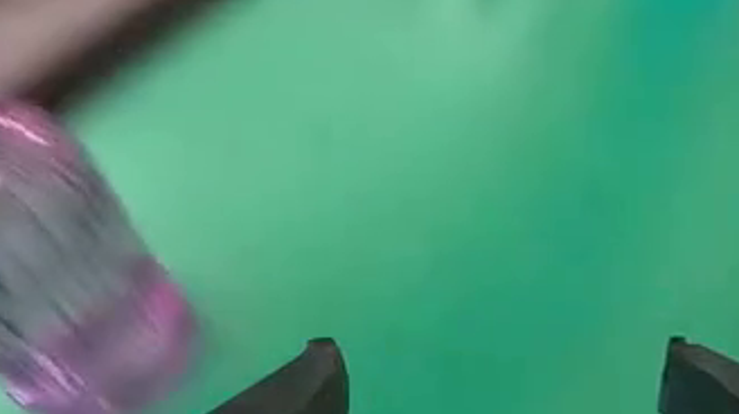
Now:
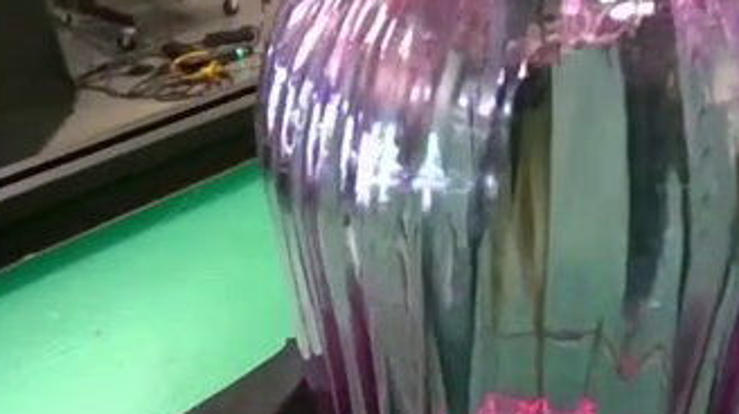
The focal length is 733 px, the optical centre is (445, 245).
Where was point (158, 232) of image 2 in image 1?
hidden
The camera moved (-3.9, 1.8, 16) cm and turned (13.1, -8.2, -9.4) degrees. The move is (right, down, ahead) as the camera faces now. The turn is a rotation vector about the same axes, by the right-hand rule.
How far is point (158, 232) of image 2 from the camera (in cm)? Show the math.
Match in image 1: hidden, so can't triangulate
Depth ≈ 20.4 cm
